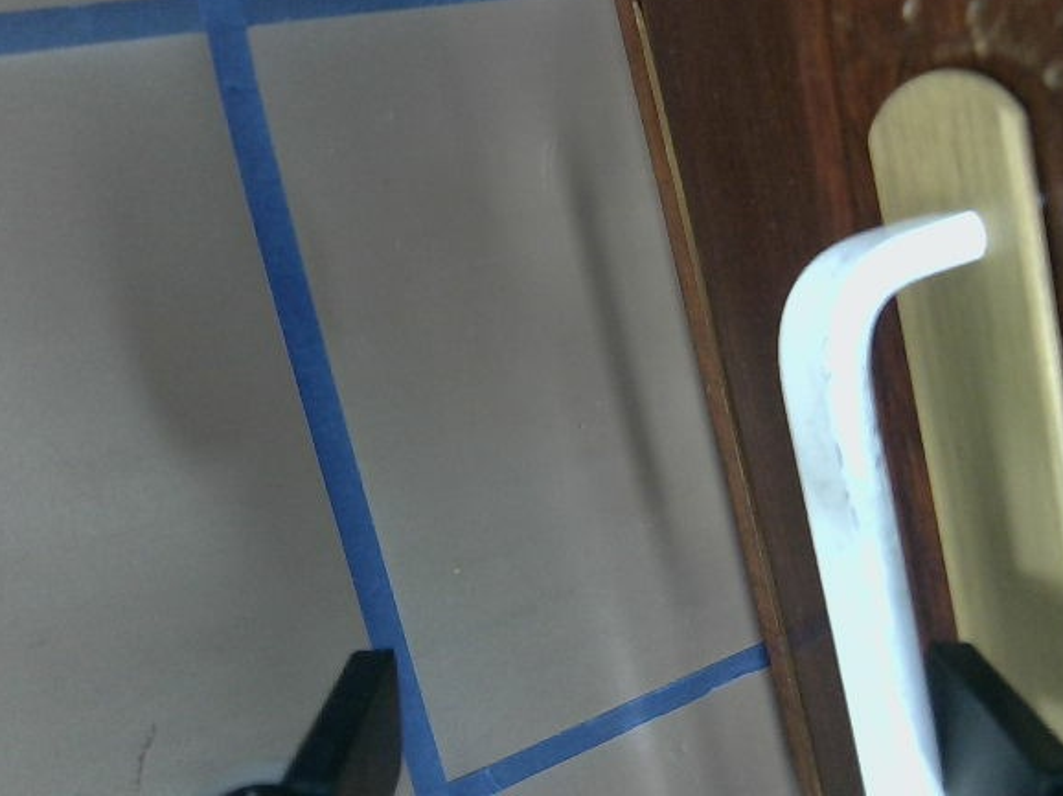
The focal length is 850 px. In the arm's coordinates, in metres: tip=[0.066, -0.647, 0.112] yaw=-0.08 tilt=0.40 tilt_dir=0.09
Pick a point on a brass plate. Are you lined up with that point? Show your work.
Brass plate: pixel (951, 142)
Going straight down, the gripper lands at: (486, 528)
Error right in the picture ≈ 0.045 m
Error up in the picture ≈ 0.095 m
Picture right, in the arm's axes = (cos(yaw), sin(yaw)) = (cos(-0.08), sin(-0.08)) = (0.997, -0.080)
Picture up, in the arm's axes = (-sin(yaw), cos(yaw)) = (0.080, 0.997)
Move = error right * picture right + error up * picture up = 0.045 * (0.997, -0.080) + 0.095 * (0.080, 0.997) = (0.052, 0.091) m
Goal = tip + move = (0.066, -0.647) + (0.052, 0.091) = (0.118, -0.556) m
Length of the move = sqrt(0.052^2 + 0.091^2) = 0.105 m
Lined up (within 0.02 m)? 0.105 >= 0.02, so no
